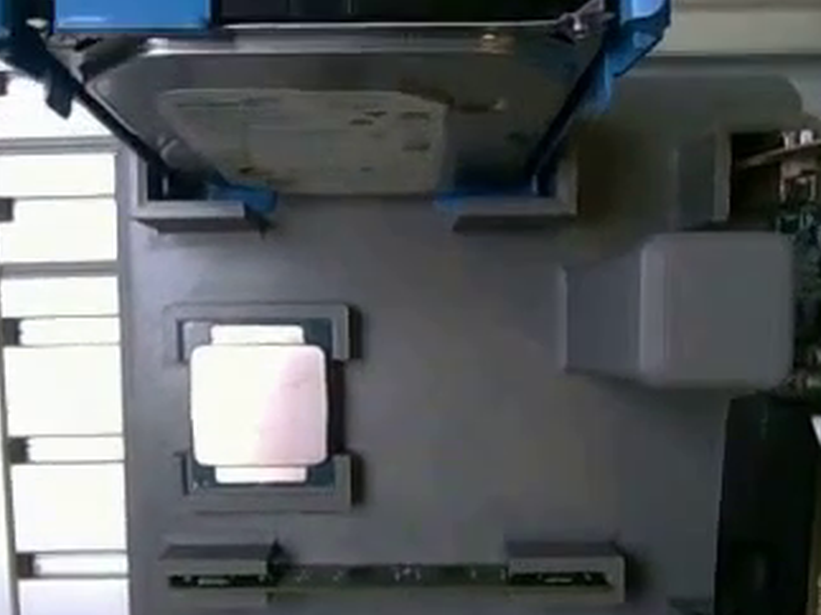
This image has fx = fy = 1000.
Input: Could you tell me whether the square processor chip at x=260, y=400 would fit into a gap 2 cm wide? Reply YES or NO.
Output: NO.
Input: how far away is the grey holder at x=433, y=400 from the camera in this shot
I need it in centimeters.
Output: The camera is 32.7 cm from the grey holder at x=433, y=400.
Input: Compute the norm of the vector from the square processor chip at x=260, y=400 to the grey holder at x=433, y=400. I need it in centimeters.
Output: I get 5.6 cm.
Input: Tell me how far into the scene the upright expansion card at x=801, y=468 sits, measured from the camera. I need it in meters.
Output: About 0.258 m.
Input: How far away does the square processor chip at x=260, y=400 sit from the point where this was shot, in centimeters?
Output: Looks like 31.4 cm.
